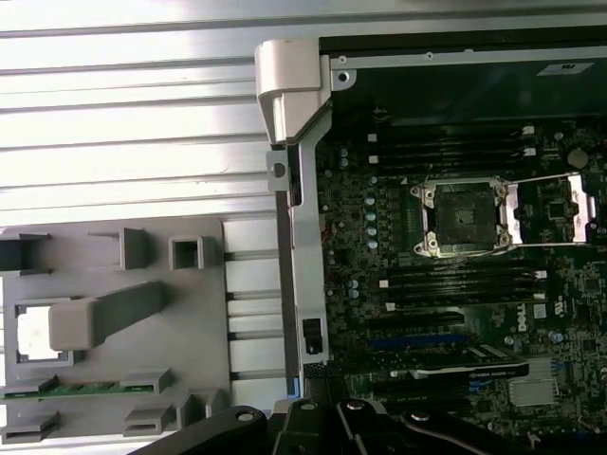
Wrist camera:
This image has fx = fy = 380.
Operator: Length of the straight line joining the cpu located at (30, 334) and point (522, 99)? In inches, please.
Robot: 19.1 inches.
Operator: Nearer to camera: point (86, 302), or point (522, 99)?
Robot: Point (86, 302).
Operator: how far apart point (246, 98) and point (73, 70)
In inches, please.
Robot: 7.1 inches.
Operator: What's the length of the vector from point (559, 345) to point (173, 59)? In inches, please.
Robot: 18.8 inches.
Operator: Estimate how far from the lens point (73, 70) is. In inches, please.
Robot: 15.0 inches.
Operator: Range to point (559, 345)? In inches, please.
Robot: 14.2 inches.
Operator: What depth would a depth sensor at the camera report for the cpu located at (30, 334)? In inches, please.
Robot: 13.8 inches.
Operator: camera to point (246, 98) distance pls
In inches, please.
Robot: 15.0 inches.
